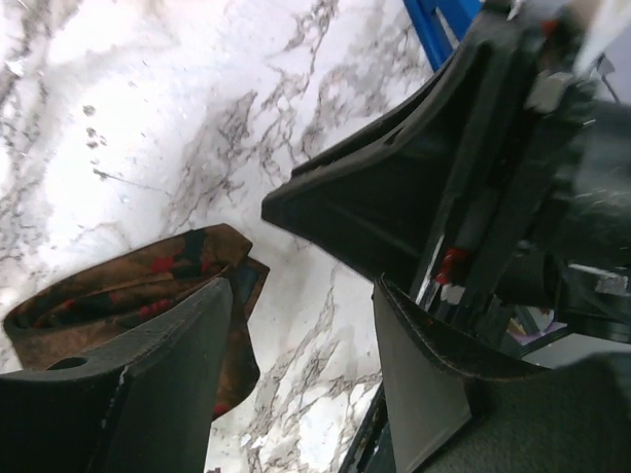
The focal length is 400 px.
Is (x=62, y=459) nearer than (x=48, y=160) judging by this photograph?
Yes

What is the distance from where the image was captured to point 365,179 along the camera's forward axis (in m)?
0.151

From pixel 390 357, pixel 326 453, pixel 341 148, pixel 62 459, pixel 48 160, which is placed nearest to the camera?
pixel 62 459

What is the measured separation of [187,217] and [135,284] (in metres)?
0.051

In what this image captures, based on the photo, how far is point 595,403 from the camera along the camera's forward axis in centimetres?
3.5

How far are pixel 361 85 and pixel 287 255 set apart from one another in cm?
14.6

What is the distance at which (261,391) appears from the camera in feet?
0.896

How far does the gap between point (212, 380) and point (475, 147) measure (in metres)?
0.105

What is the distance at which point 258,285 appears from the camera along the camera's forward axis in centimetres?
27.0

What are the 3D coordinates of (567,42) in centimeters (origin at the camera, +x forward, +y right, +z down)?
(10.2, 6.5, -5.0)

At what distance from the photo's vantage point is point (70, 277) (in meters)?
0.213

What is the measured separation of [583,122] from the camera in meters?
0.099

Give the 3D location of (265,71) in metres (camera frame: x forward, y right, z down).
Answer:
(0.276, -0.035, -0.113)

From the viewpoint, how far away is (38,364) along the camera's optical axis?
17.9 cm

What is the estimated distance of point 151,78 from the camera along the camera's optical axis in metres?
0.241

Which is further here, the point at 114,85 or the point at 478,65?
the point at 114,85

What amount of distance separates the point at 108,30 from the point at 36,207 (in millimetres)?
108
